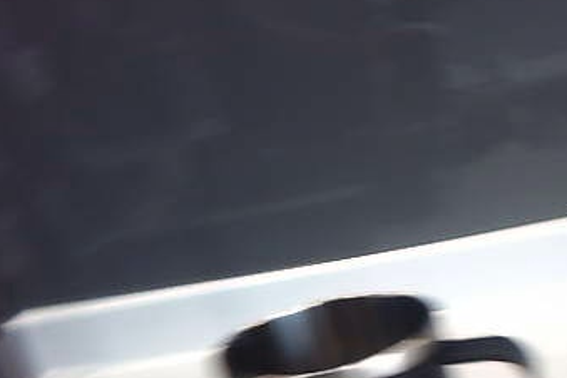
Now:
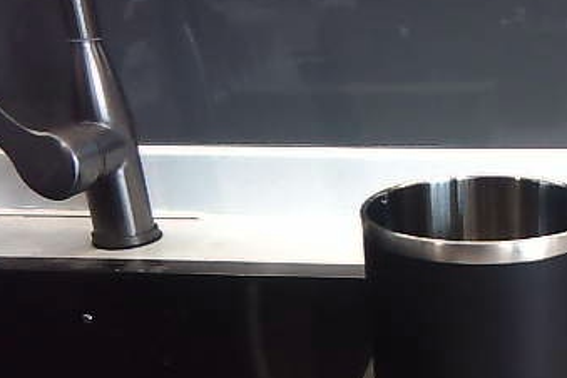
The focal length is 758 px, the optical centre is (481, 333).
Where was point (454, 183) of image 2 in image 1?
[305, 313]
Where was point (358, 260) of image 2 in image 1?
out of view
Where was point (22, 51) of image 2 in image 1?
out of view
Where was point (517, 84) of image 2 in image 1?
[384, 189]
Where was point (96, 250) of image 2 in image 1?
out of view
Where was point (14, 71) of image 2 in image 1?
out of view
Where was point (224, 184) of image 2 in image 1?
[112, 332]
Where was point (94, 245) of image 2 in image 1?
out of view
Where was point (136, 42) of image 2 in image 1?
[1, 210]
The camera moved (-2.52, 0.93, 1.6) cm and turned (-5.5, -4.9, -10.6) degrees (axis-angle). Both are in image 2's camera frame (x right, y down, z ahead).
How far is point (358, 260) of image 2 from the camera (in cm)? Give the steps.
Match in image 1: out of view, so can't triangulate
Depth ≈ 53.5 cm
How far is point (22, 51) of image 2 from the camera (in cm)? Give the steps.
Match in image 1: out of view, so can't triangulate
Depth ≈ 57.9 cm
